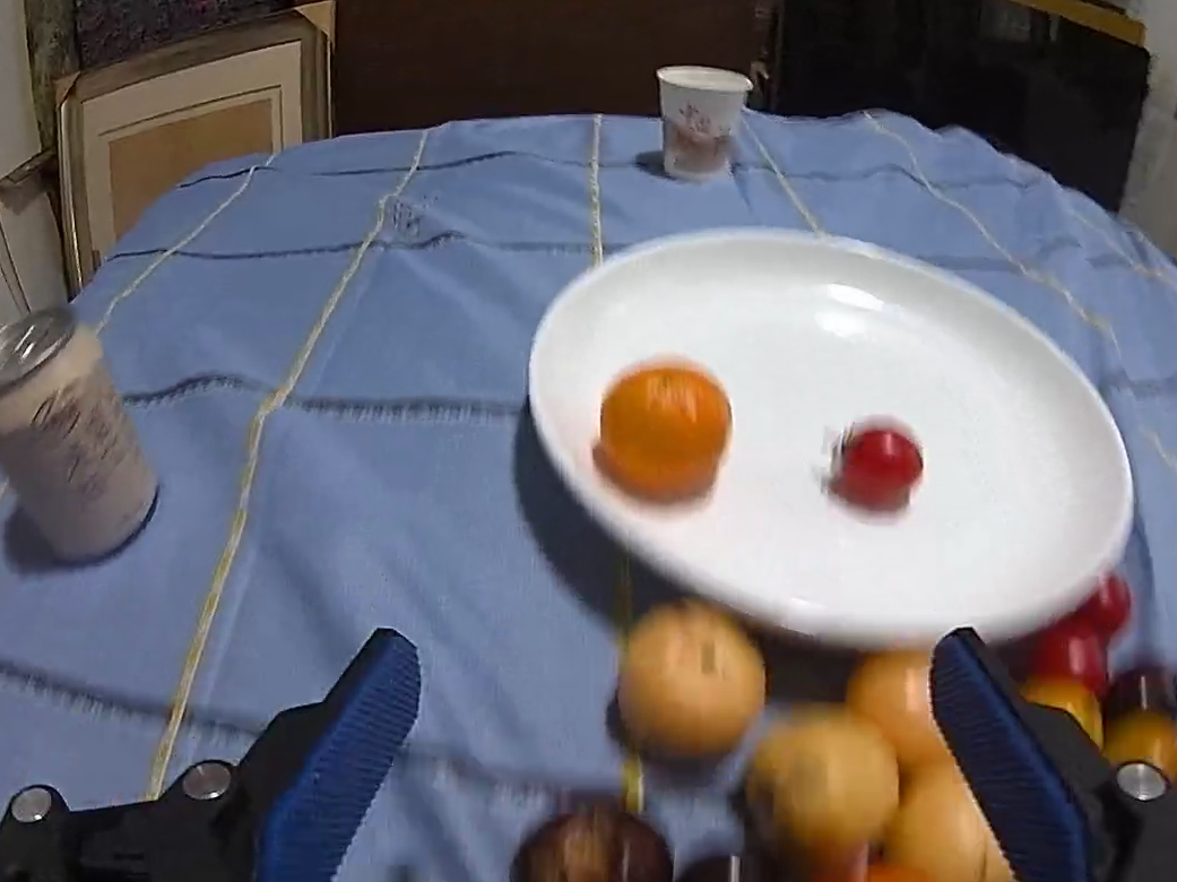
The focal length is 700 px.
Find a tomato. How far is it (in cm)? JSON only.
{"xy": [881, 459], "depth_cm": 25.2}
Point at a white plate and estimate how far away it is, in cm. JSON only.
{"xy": [818, 337], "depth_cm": 34.6}
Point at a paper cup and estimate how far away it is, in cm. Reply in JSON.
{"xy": [698, 97], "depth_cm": 47.2}
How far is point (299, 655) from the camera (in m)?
0.199
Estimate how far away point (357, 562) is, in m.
0.222
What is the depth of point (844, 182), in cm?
55.7
